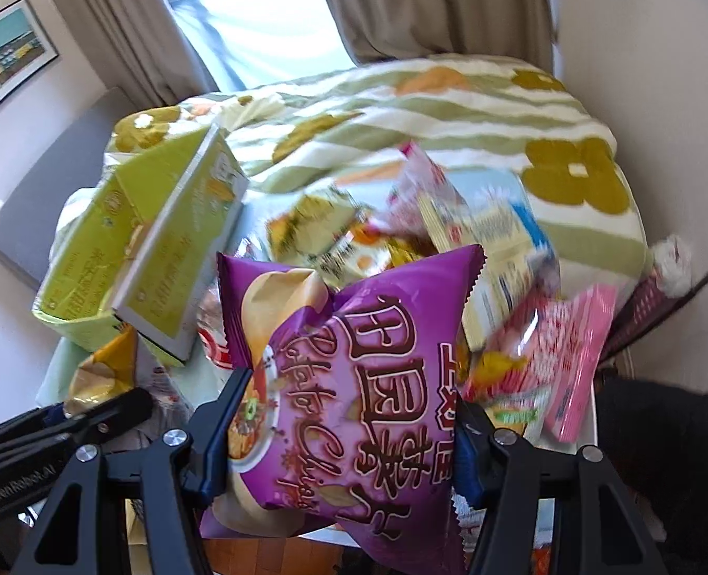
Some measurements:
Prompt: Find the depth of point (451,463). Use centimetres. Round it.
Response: Approximately 8 cm.

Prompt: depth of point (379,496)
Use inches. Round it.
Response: Approximately 3 in.

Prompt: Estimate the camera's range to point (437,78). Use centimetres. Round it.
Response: Approximately 86 cm.

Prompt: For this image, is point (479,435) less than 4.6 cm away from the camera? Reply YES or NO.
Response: NO.

